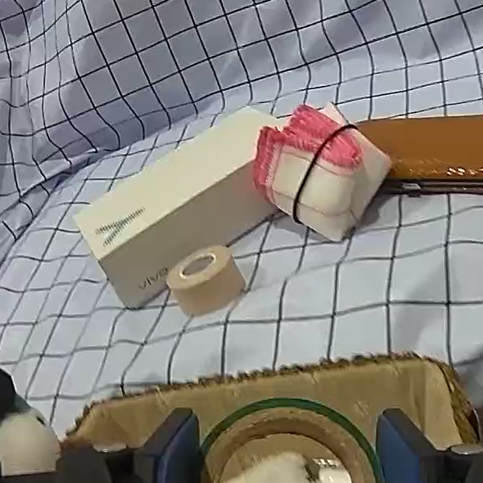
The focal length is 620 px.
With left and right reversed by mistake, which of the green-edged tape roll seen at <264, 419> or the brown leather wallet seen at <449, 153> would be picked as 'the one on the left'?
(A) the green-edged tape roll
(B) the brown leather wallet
(B) the brown leather wallet
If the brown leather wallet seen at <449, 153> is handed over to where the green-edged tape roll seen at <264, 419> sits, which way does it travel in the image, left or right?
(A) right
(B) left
(B) left
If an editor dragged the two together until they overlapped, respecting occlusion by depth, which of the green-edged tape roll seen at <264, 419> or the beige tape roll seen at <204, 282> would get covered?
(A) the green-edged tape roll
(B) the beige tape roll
(B) the beige tape roll
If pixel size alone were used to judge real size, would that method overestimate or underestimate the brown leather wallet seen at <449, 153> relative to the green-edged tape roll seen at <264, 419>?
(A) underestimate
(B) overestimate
(A) underestimate
